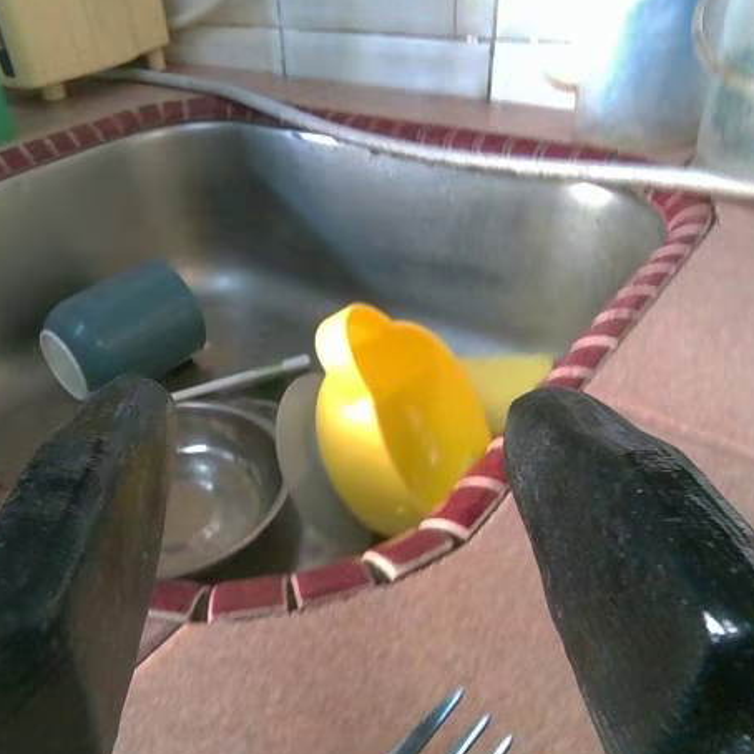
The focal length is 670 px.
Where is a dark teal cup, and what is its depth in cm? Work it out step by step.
Position in the image: (138, 324)
Edge pixels: (52, 369), (194, 297)
Size in the image = √((194 - 52)² + (369 - 297)²) = 159 px
Real size ≈ 10.8 cm
Distance = focal length × real size / size in the image = 670 × 10.8 / 159 = 45.5 cm
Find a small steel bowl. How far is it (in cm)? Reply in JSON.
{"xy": [226, 487], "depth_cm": 38.8}
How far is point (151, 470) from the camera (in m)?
0.086
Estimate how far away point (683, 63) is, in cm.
31.8
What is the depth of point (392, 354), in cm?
31.6
